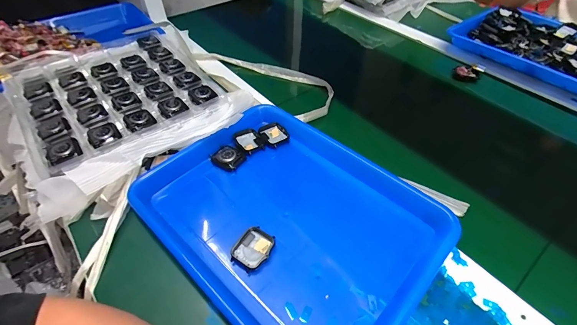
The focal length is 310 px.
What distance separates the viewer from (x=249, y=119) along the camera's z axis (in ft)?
1.560

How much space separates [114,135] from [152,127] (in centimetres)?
5.0

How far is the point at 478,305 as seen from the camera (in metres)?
0.312

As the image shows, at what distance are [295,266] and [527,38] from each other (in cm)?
65.9

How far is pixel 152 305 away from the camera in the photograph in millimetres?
317

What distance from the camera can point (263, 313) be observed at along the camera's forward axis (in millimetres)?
309

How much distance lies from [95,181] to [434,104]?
73.89 inches

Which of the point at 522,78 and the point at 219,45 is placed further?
the point at 219,45

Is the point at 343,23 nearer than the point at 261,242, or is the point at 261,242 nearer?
the point at 261,242

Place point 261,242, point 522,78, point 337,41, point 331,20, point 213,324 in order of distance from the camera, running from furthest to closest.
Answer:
point 337,41 → point 331,20 → point 522,78 → point 261,242 → point 213,324

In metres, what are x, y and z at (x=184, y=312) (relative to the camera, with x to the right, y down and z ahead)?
(-0.106, 0.153, 0.312)

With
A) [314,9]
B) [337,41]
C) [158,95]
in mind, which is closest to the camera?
[158,95]

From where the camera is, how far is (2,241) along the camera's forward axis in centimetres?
92.7

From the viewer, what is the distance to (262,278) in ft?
1.093

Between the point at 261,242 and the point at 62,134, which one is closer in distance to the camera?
the point at 261,242

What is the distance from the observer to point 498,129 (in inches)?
36.92

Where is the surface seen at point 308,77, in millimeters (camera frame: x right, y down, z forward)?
(37, -160, 577)

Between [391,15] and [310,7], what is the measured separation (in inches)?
10.68

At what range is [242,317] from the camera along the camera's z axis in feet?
1.011

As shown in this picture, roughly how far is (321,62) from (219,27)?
461 mm

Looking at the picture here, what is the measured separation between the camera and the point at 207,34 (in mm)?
934

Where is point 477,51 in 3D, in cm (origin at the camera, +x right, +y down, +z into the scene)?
(38.5, -22.6, 62.5)

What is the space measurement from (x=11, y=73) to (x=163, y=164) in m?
0.394
